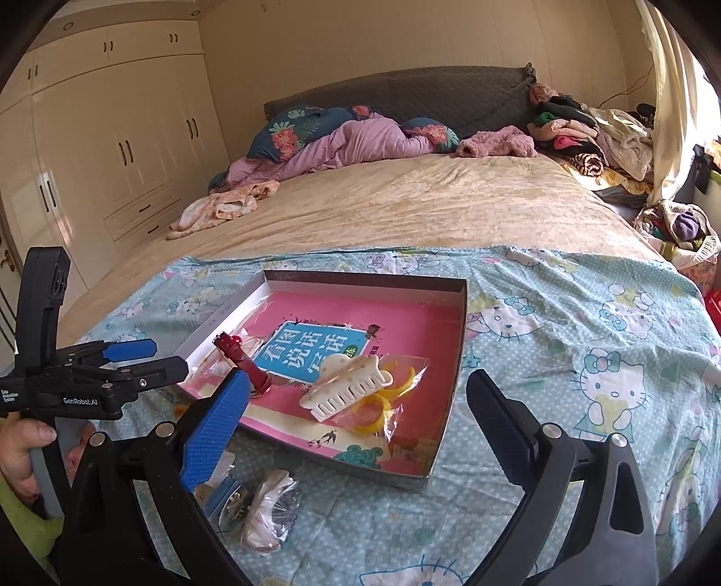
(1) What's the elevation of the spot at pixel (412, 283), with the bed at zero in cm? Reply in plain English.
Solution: Its height is 2.5 centimetres.
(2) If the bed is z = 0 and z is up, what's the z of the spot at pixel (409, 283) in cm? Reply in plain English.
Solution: It's 2.5 centimetres up.
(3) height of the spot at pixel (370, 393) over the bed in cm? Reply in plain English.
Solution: It's 2.3 centimetres up.
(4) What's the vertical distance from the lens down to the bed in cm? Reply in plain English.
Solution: The camera is at 21.0 centimetres.
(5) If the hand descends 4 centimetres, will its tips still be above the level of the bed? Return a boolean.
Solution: true
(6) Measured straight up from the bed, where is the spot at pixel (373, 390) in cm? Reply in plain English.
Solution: It's 2.6 centimetres up.
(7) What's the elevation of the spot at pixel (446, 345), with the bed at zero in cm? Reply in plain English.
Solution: It's 0.0 centimetres up.
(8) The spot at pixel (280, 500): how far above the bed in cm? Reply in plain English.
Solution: Its height is 1.5 centimetres.
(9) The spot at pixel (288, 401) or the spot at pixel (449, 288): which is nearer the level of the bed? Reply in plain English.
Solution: The spot at pixel (288, 401) is lower.
